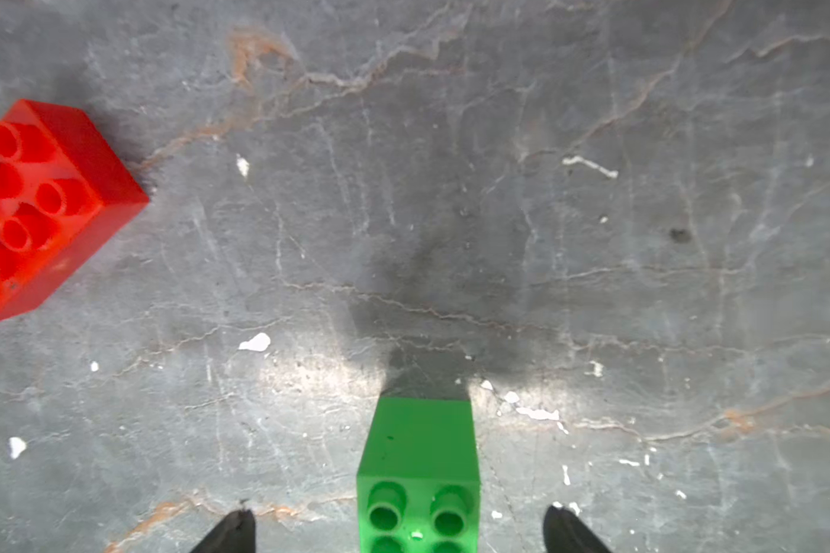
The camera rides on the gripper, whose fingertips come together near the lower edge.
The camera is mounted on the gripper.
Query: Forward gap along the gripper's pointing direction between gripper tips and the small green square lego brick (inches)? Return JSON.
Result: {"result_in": 0.3}
